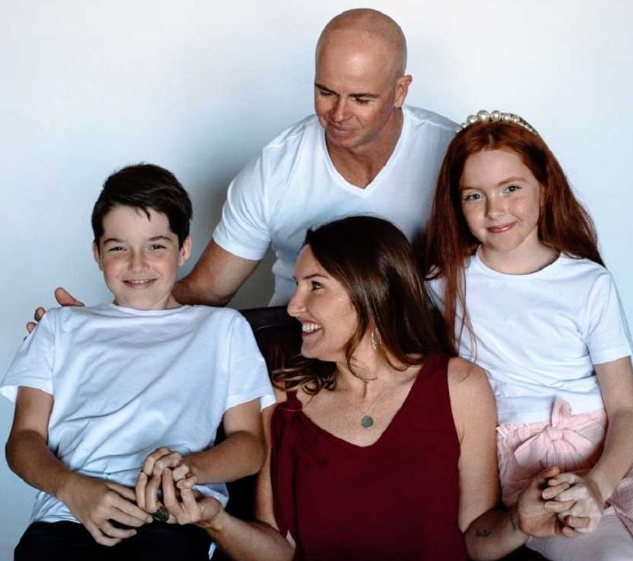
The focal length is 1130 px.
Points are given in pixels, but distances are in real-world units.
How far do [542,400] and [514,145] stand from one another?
547 millimetres

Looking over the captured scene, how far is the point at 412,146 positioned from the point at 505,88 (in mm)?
698

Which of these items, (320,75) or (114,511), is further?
(320,75)

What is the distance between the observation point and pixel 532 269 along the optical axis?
2466 millimetres

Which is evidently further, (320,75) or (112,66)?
(112,66)

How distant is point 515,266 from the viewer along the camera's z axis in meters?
2.46

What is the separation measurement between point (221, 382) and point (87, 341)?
0.29 m

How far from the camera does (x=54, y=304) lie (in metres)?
3.41

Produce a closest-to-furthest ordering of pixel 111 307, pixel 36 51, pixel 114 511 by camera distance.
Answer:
1. pixel 114 511
2. pixel 111 307
3. pixel 36 51

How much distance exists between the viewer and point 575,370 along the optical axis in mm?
2396

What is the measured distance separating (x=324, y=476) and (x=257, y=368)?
260 mm

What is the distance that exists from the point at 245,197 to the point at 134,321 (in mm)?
571

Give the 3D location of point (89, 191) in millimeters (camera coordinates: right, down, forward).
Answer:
(-673, -263, 3343)

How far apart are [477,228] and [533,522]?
661 millimetres

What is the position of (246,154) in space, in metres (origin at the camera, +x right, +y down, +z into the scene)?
(-0.21, -0.37, 3.35)

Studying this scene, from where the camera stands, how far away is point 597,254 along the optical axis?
8.21 ft

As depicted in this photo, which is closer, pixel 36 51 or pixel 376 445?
pixel 376 445

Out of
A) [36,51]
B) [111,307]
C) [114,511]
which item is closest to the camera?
[114,511]

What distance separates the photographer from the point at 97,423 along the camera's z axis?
86.3 inches

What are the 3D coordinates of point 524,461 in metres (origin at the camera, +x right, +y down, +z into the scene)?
(0.43, 0.37, 2.32)

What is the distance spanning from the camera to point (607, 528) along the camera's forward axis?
214 centimetres

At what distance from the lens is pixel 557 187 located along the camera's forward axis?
8.09 feet

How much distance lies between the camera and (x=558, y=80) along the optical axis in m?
3.31
